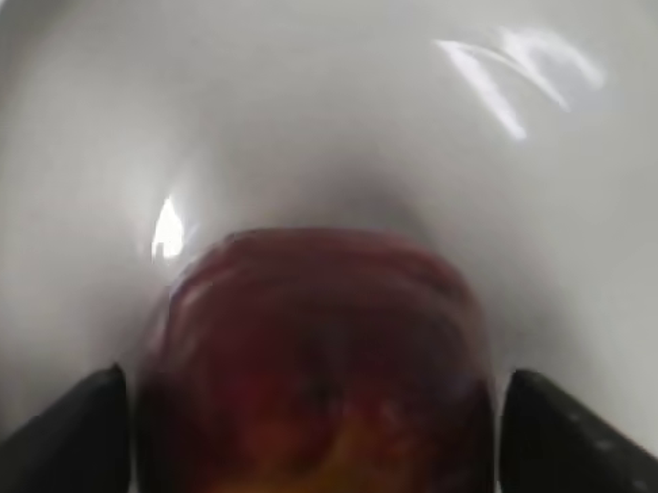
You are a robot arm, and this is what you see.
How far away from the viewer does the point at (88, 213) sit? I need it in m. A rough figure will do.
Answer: Roughly 0.14m from the viewpoint.
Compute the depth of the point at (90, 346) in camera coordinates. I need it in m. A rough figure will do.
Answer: Approximately 0.14m.
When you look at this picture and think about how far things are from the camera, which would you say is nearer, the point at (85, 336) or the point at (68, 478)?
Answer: Closer: the point at (68, 478)
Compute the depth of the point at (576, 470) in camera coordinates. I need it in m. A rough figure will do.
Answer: Estimated at 0.09m.
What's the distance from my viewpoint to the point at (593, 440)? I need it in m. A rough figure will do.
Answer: Around 0.09m.
